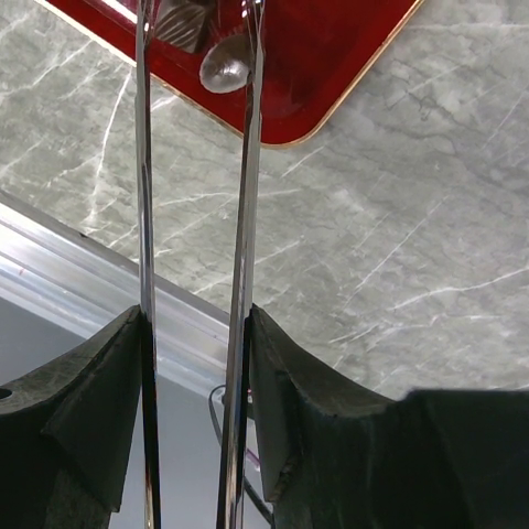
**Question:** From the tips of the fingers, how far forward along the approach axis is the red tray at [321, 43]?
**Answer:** Around 0.154 m to go.

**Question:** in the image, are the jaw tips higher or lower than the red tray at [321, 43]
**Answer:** The jaw tips are lower in the image.

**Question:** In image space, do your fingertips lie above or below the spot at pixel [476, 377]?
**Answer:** In the image, the fingertips are above the spot at pixel [476, 377].

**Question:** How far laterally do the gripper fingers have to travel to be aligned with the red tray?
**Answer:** Estimate: 0.062 m right.

